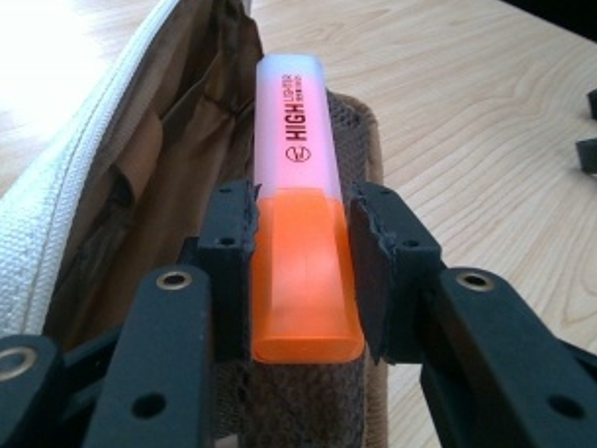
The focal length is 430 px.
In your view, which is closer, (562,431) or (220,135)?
(562,431)

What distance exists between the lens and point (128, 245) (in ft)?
0.61

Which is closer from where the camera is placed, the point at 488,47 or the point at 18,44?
the point at 18,44

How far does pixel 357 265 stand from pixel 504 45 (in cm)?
42.1

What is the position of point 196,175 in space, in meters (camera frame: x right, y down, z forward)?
(-0.057, -0.027, 0.234)

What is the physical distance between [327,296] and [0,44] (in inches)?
13.47

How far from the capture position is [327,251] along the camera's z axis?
99mm

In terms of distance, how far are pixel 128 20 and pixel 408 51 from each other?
0.25 m

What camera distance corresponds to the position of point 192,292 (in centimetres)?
7.1

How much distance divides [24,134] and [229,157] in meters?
0.13

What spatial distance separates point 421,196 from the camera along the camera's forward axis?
0.865 feet

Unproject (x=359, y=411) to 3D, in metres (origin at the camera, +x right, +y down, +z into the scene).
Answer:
(0.018, 0.057, 0.129)

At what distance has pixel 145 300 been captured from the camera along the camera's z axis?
0.07 meters

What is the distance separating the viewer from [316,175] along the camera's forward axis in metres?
0.12

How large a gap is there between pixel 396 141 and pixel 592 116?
18.4 cm

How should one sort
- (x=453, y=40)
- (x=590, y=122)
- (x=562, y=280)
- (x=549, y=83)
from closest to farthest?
(x=562, y=280) → (x=590, y=122) → (x=549, y=83) → (x=453, y=40)

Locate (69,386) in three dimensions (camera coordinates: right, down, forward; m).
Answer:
(-0.035, 0.025, 0.062)

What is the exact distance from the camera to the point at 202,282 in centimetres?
7.4

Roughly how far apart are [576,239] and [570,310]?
5.6 cm

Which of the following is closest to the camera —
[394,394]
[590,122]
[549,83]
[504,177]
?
[394,394]

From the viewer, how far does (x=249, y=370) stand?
0.12 m

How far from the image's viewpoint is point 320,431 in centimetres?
12.1

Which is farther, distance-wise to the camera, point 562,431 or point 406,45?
point 406,45
